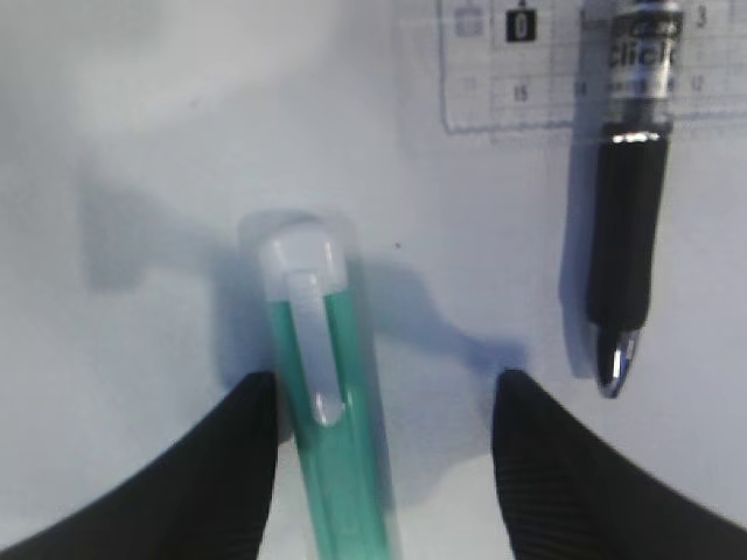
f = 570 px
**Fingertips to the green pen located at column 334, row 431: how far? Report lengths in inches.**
~0.5 inches

